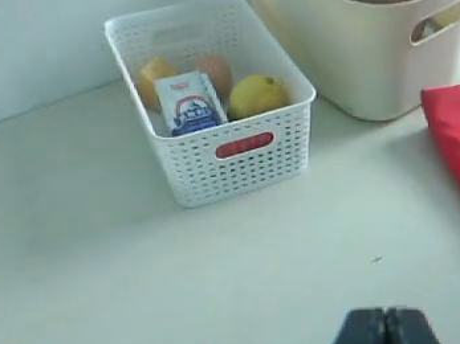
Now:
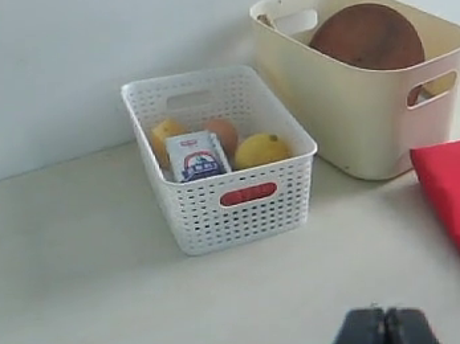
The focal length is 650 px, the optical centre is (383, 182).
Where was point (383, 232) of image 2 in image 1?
[388, 181]
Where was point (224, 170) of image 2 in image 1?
[218, 115]
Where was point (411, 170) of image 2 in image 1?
[417, 110]
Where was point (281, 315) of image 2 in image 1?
[282, 275]
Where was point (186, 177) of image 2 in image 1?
[178, 125]
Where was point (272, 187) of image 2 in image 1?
[269, 136]
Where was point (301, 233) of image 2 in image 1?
[301, 183]
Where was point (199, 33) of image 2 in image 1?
out of view
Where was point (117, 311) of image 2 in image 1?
[112, 272]
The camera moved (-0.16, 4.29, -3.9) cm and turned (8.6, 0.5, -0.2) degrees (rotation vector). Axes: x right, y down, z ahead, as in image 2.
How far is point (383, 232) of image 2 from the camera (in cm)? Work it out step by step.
Same point in image 1: (388, 181)
Lens distortion: small
Corrected for the turn = (388, 181) rotated by (-8.6, -0.5, 0.2) degrees = (382, 279)
Disparity in y = 279 − 232 = 47 px
Pixels from centre = 279 − 182 = 97 px
Depth = (focal length × move down − pixels from centre × move ahead) ÷ disparity = (650 × 4.29 − 97 × (-3.9)) ÷ 47 = (2788.5 − (-378.3)) ÷ 47 = 3166.8 ÷ 47 = 67.4 cm
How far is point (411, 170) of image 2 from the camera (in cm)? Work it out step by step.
Same point in image 1: (417, 110)
Lens distortion: small
Corrected for the turn = (417, 110) rotated by (-8.6, -0.5, 0.2) degrees = (411, 208)
Disparity in y = 208 − 170 = 38 px
Pixels from centre = 208 − 182 = 26 px
Depth = (focal length × move down − pixels from centre × move ahead) ÷ disparity = (650 × 4.29 − 26 × (-3.9)) ÷ 38 = (2788.5 − (-101.4)) ÷ 38 = 2889.9 ÷ 38 = 76.0 cm
